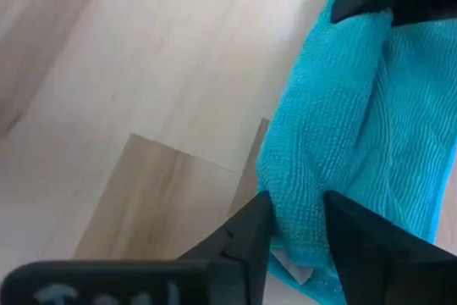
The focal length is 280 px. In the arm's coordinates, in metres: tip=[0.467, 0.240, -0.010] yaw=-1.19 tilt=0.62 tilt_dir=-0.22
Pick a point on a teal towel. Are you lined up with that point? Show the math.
Teal towel: at (294, 191)
Going straight down, the gripper lands at: (296, 200)
Gap right in the image ≈ -0.007 m
Gap up in the image ≈ 0.004 m
Image right, in the arm's axes = (cos(yaw), sin(yaw)) = (cos(-1.19), sin(-1.19)) = (0.372, -0.928)
Image up, in the arm's axes = (-sin(yaw), cos(yaw)) = (0.928, 0.372)
Move = gap right × image right + gap up × image up = -0.007 × (0.372, -0.928) + 0.004 × (0.928, 0.372) = (0.001, 0.008) m
Target = tip + move = (0.467, 0.240) + (0.001, 0.008) = (0.468, 0.248) m
Length of the move = √(0.001² + 0.008²) = 0.008 m
Lined up (within 0.02 m)? 0.008 < 0.02, so yes
